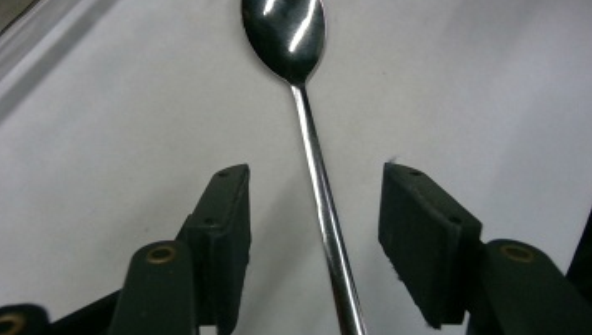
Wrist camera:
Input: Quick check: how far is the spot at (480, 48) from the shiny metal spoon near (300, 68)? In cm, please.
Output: 8.5
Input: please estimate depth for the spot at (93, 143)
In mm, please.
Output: 139
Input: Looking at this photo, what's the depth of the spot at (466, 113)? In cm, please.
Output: 15.6
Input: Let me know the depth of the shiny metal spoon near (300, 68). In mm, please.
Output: 149
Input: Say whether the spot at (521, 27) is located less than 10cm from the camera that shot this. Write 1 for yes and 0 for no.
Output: 0
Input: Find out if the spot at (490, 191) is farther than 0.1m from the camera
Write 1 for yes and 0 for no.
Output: 1
